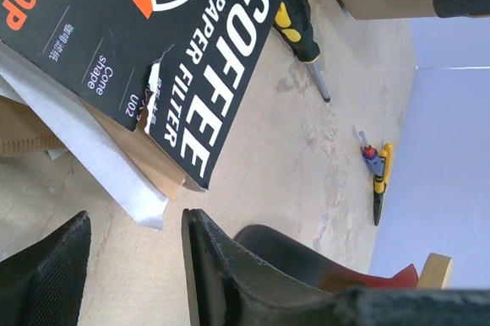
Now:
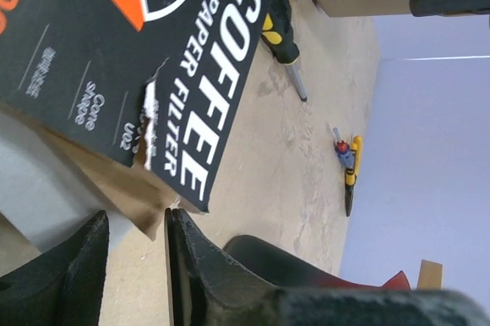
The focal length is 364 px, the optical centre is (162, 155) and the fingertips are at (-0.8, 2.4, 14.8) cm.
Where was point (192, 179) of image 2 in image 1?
[192, 155]
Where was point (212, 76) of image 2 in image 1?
[217, 66]
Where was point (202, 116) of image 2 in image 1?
[205, 101]
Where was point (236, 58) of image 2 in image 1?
[242, 53]
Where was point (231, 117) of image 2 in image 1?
[236, 106]
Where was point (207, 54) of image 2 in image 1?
[212, 46]
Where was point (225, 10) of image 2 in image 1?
[231, 9]
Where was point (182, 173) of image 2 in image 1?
[183, 147]
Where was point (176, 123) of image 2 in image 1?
[180, 103]
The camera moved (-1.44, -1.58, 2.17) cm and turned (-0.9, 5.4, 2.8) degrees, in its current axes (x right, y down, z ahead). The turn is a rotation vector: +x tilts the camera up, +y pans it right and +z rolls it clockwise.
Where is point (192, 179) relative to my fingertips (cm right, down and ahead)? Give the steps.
Same point in image 1: (192, 155)
Lens distortion: small
Corrected for the turn = (192, 155) rotated by (0.9, -5.4, -2.8) degrees = (157, 149)
Shift in x = 157 - 192 = -35 px
Pixels from centre = 157 - 162 = -5 px
Depth = (focal length · move right - pixels from centre · move ahead) / shift = (364 · (-1.44) - (-5) · 2.17) / (-35) = (-524.16 - (-10.85)) / (-35) = -513.31 / (-35) = 14.7 cm
Right of the camera = (x - centre x) · depth / focal length = (192 - 162) · 14.7 / 364 = 1.2 cm
Down from the camera = (y - centre y) · depth / focal length = (179 - 155) · 14.7 / 364 = 1.0 cm
From the fingertips = (right, down, depth) - fingertips = (1.2, 1.0, 14.7) - (-0.8, 2.4, 14.8) = (2.0, -1.4, -0.1) cm
Is that point where the fingertips would close? maybe
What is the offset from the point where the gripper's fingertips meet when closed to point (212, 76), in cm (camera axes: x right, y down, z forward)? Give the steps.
Same point in image 1: (217, 66)
Lens distortion: small
Corrected for the turn = (217, 66) rotated by (0.9, -5.4, -2.8) degrees = (178, 59)
Shift in x = 178 - 212 = -34 px
Pixels from centre = 178 - 162 = 16 px
Depth = (focal length · move right - pixels from centre · move ahead) / shift = (364 · (-1.44) - 16 · 2.17) / (-34) = (-524.16 - 34.72) / (-34) = -558.88 / (-34) = 16.4 cm
Right of the camera = (x - centre x) · depth / focal length = (212 - 162) · 16.4 / 364 = 2.3 cm
Down from the camera = (y - centre y) · depth / focal length = (76 - 155) · 16.4 / 364 = -3.6 cm
From the fingertips = (right, down, depth) - fingertips = (2.3, -3.6, 16.4) - (-0.8, 2.4, 14.8) = (3.1, -6.0, 1.6) cm
Is that point where the fingertips would close? no
